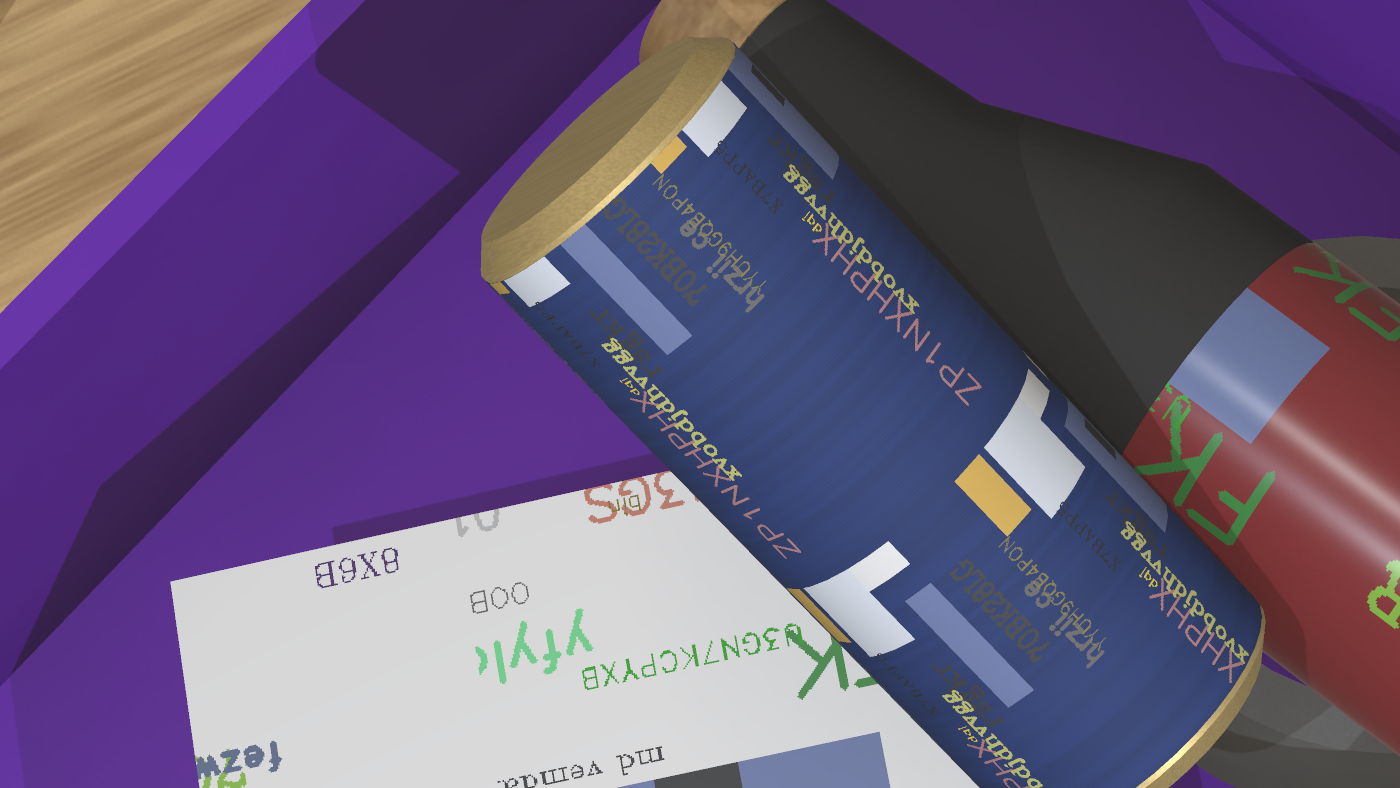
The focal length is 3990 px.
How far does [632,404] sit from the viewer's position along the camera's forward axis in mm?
610

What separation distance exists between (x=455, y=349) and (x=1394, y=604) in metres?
0.208

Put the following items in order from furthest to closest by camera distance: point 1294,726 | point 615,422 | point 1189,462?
point 615,422
point 1294,726
point 1189,462

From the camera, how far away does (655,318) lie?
0.597 metres

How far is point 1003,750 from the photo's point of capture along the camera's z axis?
0.623 meters

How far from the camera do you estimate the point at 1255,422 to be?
2.106 ft

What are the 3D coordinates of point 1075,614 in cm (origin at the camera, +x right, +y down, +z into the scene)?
(5.8, 3.4, 61.2)

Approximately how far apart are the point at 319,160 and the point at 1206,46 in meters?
0.189

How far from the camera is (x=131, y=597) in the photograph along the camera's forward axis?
749mm

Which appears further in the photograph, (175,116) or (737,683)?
(175,116)

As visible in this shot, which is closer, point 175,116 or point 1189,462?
point 1189,462

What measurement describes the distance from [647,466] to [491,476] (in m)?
0.030

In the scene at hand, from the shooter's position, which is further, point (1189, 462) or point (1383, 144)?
point (1383, 144)

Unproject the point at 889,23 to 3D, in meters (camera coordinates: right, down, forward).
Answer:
(0.037, -0.073, 0.783)

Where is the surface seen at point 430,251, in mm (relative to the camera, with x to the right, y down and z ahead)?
(-52, -27, 770)

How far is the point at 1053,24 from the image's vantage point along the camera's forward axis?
782 mm

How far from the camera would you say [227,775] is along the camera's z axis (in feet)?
2.226

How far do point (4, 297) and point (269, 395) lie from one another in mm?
58

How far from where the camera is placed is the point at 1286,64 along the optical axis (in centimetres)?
77.8

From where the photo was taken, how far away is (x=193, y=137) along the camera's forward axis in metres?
0.652

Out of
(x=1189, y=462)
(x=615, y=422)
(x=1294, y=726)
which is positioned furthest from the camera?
(x=615, y=422)

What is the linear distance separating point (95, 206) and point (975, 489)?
9.40 inches

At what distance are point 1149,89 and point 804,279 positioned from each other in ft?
0.649
